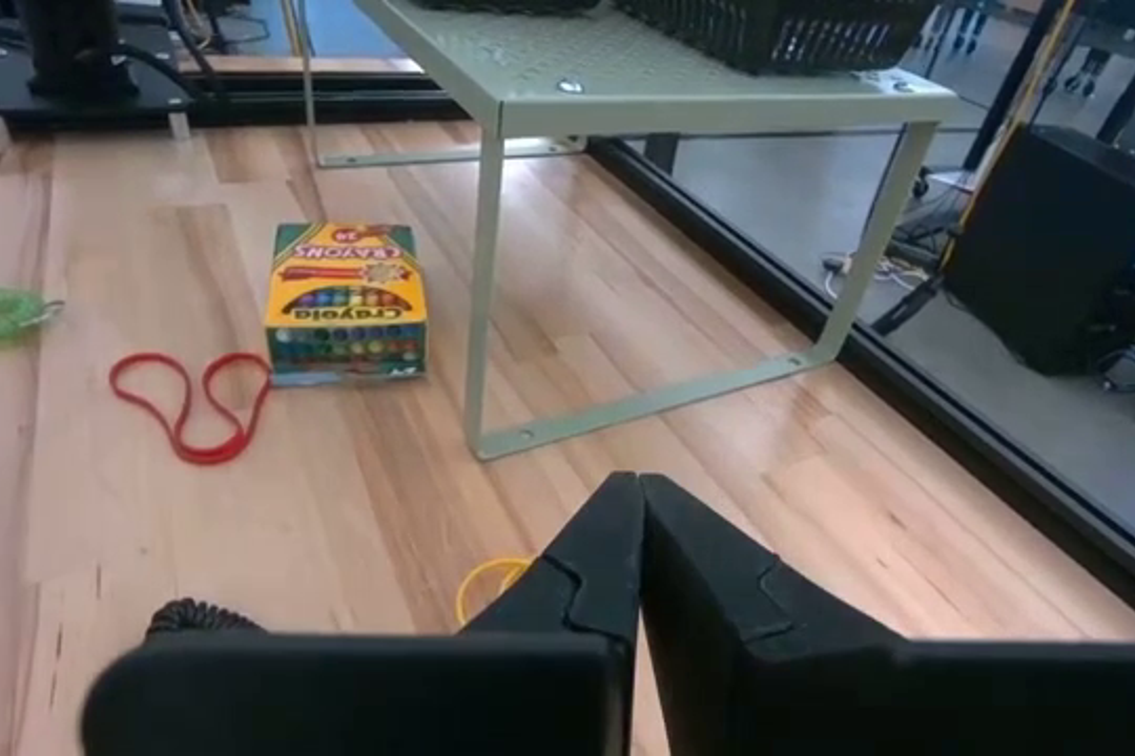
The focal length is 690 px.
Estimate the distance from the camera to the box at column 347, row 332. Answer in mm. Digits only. 317
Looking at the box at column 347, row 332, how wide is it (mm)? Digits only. 71
